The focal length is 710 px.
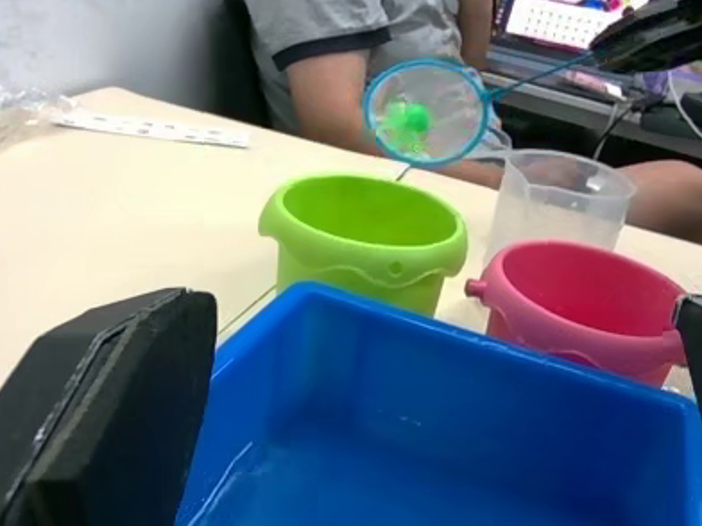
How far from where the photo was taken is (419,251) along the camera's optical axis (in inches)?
14.74

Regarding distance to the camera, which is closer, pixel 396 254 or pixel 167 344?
pixel 167 344

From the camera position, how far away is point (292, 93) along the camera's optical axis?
1.026 m

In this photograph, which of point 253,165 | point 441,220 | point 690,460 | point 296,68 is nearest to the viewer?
point 690,460

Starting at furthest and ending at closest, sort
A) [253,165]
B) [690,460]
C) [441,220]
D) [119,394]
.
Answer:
[253,165] → [441,220] → [690,460] → [119,394]

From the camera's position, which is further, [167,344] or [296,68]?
[296,68]

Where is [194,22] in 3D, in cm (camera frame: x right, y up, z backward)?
(-22.6, 34.9, -106.0)

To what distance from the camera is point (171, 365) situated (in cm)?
8.2

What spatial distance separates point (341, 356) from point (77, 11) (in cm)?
68.4

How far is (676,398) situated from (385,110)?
0.251 meters

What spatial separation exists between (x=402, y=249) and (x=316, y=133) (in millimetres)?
659

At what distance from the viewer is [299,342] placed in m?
0.341

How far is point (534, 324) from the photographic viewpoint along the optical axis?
0.338 meters

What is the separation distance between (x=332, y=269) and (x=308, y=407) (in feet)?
0.236

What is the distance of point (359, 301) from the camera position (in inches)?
13.43

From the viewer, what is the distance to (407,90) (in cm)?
45.4

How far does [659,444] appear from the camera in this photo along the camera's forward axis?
0.967ft

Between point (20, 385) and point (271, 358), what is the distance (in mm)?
253

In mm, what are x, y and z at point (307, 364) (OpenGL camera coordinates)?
(-21, -48, -346)

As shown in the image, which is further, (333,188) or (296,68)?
(296,68)

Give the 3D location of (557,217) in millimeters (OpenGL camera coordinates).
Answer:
(141, 32, -477)

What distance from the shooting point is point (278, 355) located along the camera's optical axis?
1.064 ft

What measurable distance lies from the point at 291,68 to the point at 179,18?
0.562 ft
